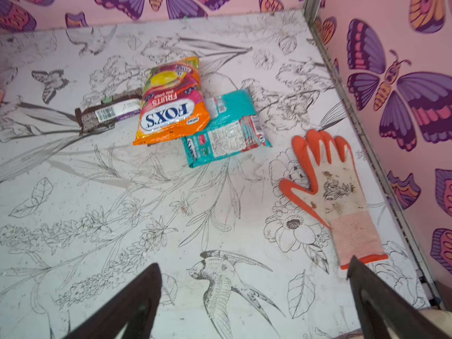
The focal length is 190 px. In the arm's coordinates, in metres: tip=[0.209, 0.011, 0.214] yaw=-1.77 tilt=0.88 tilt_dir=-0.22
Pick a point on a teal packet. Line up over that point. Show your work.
Teal packet: at (226, 132)
Going straight down, the gripper lands at: (250, 261)
Gap right in the picture ≈ -0.043 m
Gap up in the picture ≈ 0.196 m
Picture right, in the arm's axes = (cos(yaw), sin(yaw)) = (cos(-1.77), sin(-1.77)) = (-0.198, -0.980)
Picture up, in the arm's axes = (-sin(yaw), cos(yaw)) = (0.980, -0.198)
Move = gap right × picture right + gap up × picture up = -0.043 × (-0.198, -0.980) + 0.196 × (0.980, -0.198) = (0.201, 0.003) m
Goal = tip + move = (0.209, 0.011) + (0.201, 0.003) = (0.410, 0.014) m
Distance to move = √(0.201² + 0.003²) = 0.201 m
Lined up before the move (within 0.02 m)? 0.201 ≥ 0.02, so no
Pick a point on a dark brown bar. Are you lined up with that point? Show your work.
Dark brown bar: at (106, 113)
Going straight down, the gripper lands at: (250, 261)
Gap right in the picture ≈ -0.262 m
Gap up in the picture ≈ 0.233 m
Picture right, in the arm's axes = (cos(yaw), sin(yaw)) = (cos(-1.77), sin(-1.77)) = (-0.198, -0.980)
Picture up, in the arm's axes = (-sin(yaw), cos(yaw)) = (0.980, -0.198)
Move = gap right × picture right + gap up × picture up = -0.262 × (-0.198, -0.980) + 0.233 × (0.980, -0.198) = (0.280, 0.211) m
Goal = tip + move = (0.209, 0.011) + (0.280, 0.211) = (0.489, 0.222) m
Distance to move = √(0.280² + 0.211²) = 0.351 m
Lined up (within 0.02 m)? 0.351 ≥ 0.02, so no
